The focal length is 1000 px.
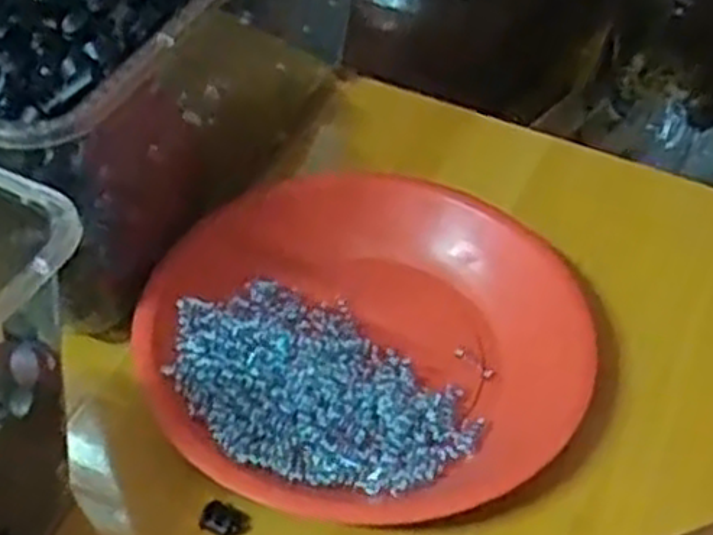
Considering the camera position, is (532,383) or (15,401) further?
(532,383)

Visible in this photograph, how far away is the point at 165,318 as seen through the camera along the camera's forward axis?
43.8 centimetres

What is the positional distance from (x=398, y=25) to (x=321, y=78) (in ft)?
1.838

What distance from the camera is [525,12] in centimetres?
122.1

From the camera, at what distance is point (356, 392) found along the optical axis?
0.424 m

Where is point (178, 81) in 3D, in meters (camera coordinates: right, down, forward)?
(-0.080, -0.083, 0.458)

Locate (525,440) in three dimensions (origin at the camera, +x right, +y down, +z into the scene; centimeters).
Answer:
(7.0, 7.2, 40.9)

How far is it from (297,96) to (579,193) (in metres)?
0.170

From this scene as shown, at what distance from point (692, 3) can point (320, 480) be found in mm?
992

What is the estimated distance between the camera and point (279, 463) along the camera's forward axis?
39.7cm

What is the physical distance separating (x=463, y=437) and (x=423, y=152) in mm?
225

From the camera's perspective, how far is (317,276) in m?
0.497

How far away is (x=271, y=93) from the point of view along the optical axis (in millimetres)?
534

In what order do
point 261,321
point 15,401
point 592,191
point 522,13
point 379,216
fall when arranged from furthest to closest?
point 522,13
point 592,191
point 379,216
point 261,321
point 15,401

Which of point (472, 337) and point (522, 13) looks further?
point (522, 13)

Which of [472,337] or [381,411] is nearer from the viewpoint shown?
[381,411]

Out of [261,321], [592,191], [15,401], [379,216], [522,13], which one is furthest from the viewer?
[522,13]

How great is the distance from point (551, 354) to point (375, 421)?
8.7 cm

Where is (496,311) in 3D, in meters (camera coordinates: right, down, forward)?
(0.065, 0.021, 0.466)

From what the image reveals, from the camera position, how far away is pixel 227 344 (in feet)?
1.431

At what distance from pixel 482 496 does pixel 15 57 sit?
0.278 metres

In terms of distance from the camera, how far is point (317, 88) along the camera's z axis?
589mm

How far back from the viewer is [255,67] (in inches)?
20.84
